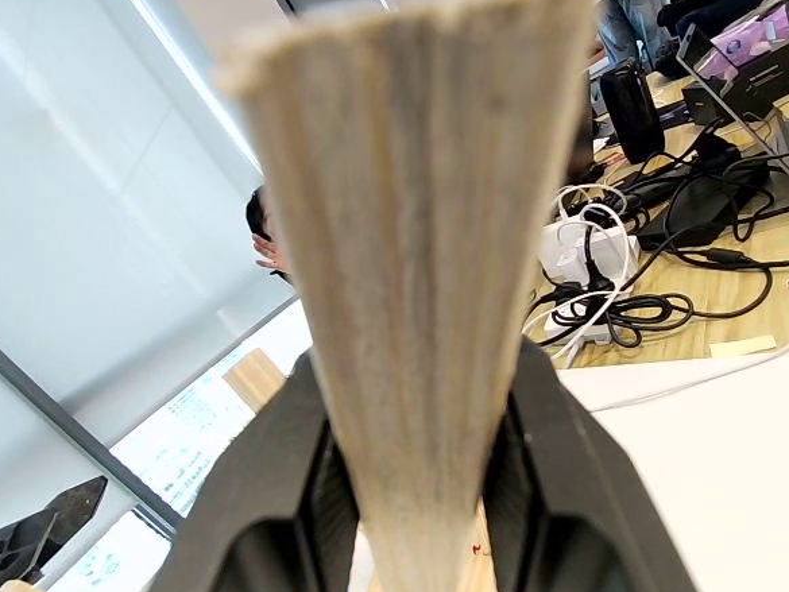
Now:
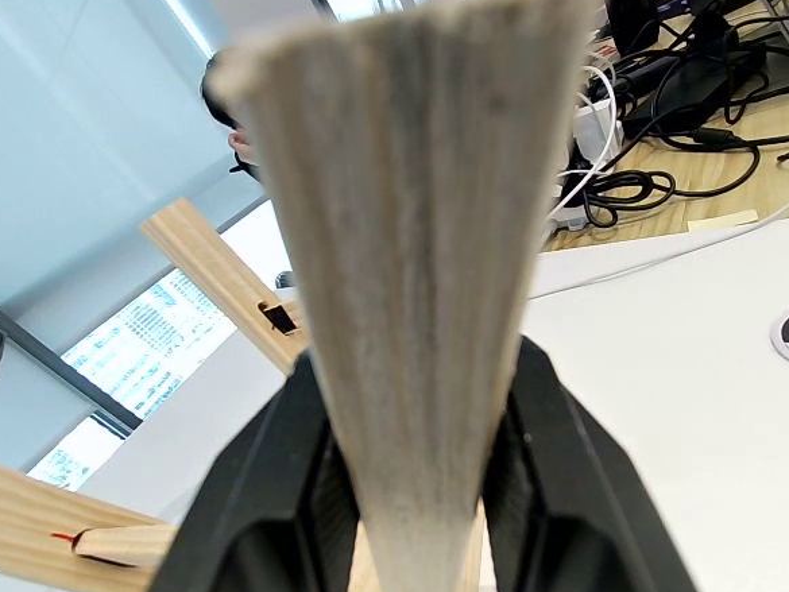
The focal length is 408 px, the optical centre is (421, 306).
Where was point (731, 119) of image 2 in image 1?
[741, 237]
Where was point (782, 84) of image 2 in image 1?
[787, 202]
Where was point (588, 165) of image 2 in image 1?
[609, 283]
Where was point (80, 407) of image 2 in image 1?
[122, 501]
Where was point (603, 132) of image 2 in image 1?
[620, 254]
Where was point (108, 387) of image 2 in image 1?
[149, 479]
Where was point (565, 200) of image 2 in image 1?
[591, 321]
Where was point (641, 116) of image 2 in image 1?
[654, 232]
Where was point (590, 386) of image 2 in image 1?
hidden
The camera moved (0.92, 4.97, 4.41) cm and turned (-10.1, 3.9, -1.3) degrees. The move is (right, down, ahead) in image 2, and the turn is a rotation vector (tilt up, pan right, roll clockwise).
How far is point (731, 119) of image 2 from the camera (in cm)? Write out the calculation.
In image 1: (741, 237)
Lens distortion: small
Corrected for the turn = (741, 237) rotated by (10.1, -3.9, 1.3) degrees = (713, 173)
Shift in y = 173 - 119 = 54 px
Pixels from centre = 173 - 306 = -133 px
Depth = (focal length · move down - pixels from centre · move ahead) / shift = (408 · 4.97 - (-133) · 4.41) / 54 = (2027.76 - (-586.53)) / 54 = 2614.29 / 54 = 48.4 cm
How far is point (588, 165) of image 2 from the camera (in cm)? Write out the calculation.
In image 1: (609, 283)
Lens distortion: small
Corrected for the turn = (609, 283) rotated by (10.1, -3.9, 1.3) degrees = (582, 215)
Shift in y = 215 - 165 = 50 px
Pixels from centre = 215 - 306 = -91 px
Depth = (focal length · move down - pixels from centre · move ahead) / shift = (408 · 4.97 - (-91) · 4.41) / 50 = (2027.76 - (-401.31)) / 50 = 2429.07 / 50 = 48.6 cm
